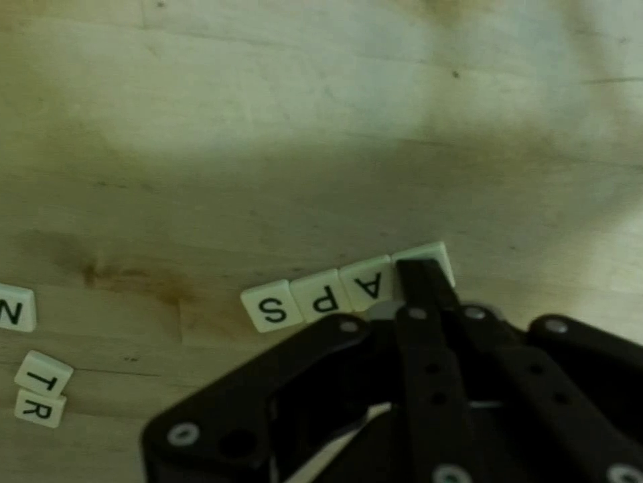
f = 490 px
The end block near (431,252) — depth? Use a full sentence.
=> The estimated depth of the end block near (431,252) from the camera is 16.8cm.
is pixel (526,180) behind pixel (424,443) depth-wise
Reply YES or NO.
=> YES.
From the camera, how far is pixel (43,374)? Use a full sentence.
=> Seen from the camera, pixel (43,374) lies at a depth of 20.1cm.
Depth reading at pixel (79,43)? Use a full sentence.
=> The depth of pixel (79,43) is 14.0cm.
